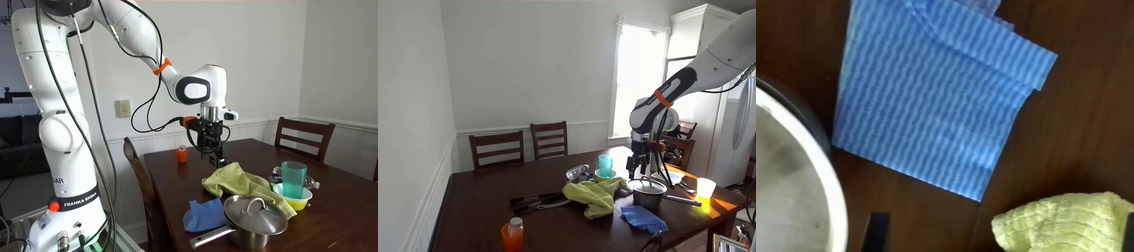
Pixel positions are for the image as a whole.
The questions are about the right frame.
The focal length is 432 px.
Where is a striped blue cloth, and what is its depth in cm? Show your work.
Position in the image: (930, 88)
Endpoints: (847, 31), (1024, 101)
Size in the image = √((1024 - 847)² + (101 - 31)²) = 190 px
Physical size ≈ 15.1 cm
Depth = focal length × physical size / size in the image = 432 × 15.1 / 190 = 34.3 cm
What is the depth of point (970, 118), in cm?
35.3
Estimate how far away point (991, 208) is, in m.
0.382
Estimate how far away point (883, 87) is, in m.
0.341
